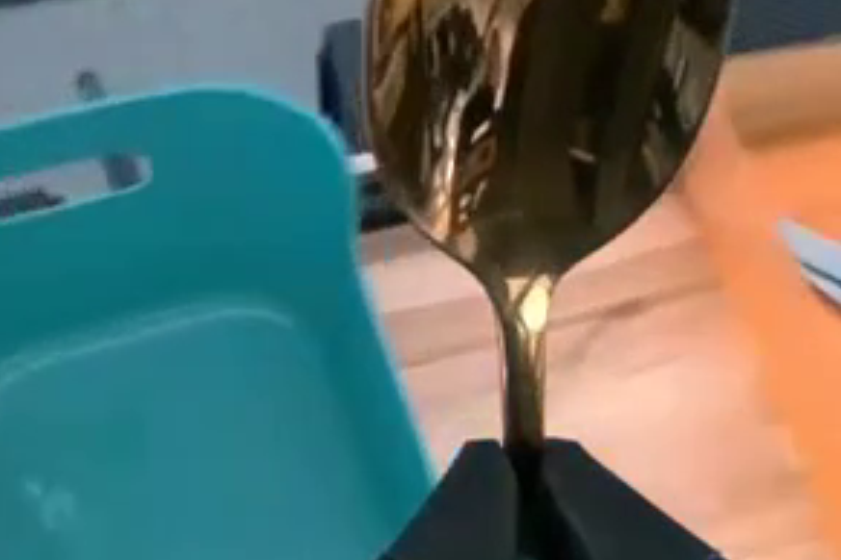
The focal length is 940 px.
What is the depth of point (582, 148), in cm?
10.3
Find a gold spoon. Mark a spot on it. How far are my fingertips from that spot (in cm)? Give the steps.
Where the fingertips would meet: at (525, 492), depth: about 11.0 cm
Gold spoon: at (553, 18), depth: about 9.7 cm
Forward = object depth - fingertip depth = 9.7 - 11.0 = -1.3 cm
Right of the fingertips: about 0.2 cm
Down from the fingertips: about -5.1 cm
Distance = sqrt(forward^2 + right^2 + down^2) = sqrt((-1.3)^2 + 0.2^2 + (-5.1)^2) = 5.3 cm
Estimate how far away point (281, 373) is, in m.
0.380
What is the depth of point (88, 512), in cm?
35.2
